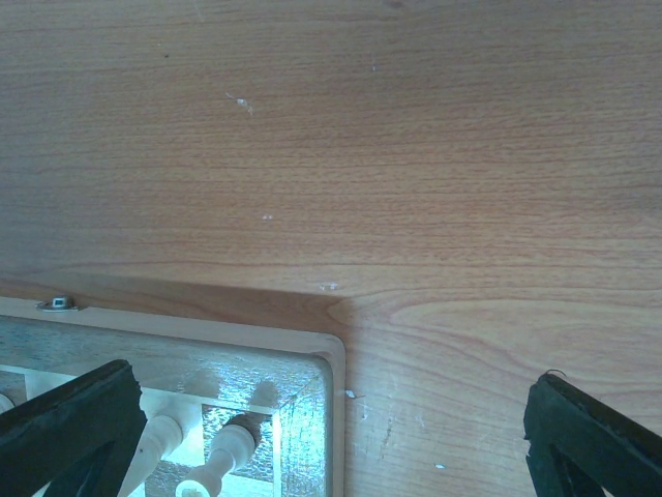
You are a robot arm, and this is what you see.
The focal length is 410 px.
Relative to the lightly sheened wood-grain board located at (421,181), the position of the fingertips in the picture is lower.
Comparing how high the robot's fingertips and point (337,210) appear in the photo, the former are lower.
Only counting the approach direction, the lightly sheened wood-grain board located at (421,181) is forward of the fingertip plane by 7.7cm.
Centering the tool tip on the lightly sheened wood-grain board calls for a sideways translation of 3.1cm to the right.
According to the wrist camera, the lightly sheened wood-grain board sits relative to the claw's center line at 2.8cm up.
